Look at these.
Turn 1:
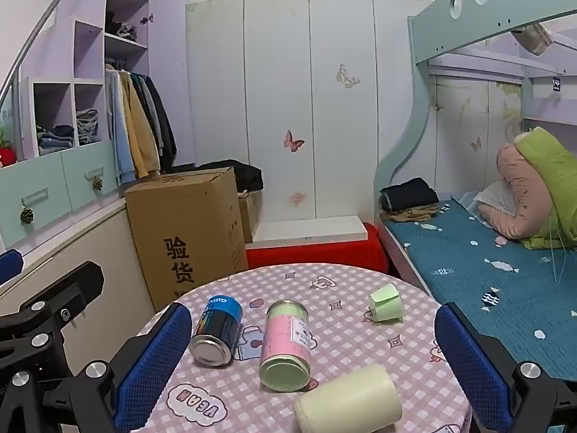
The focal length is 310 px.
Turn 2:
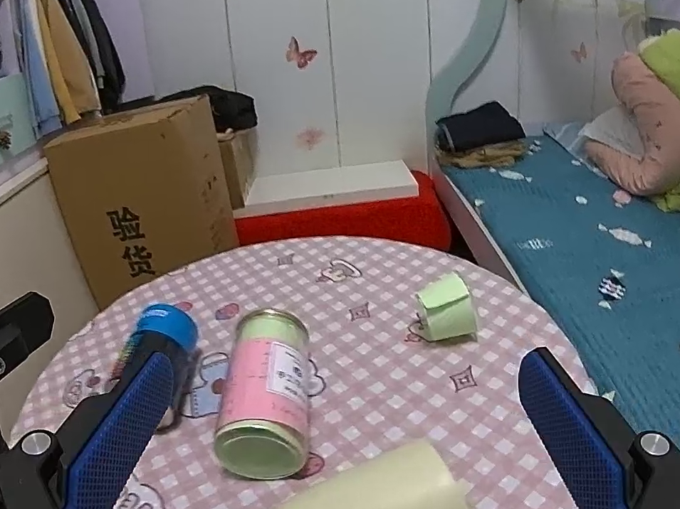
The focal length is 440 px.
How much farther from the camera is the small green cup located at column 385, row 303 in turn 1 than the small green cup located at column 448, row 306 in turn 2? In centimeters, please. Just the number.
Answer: 9.4
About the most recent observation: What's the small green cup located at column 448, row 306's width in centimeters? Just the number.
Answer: 5.1
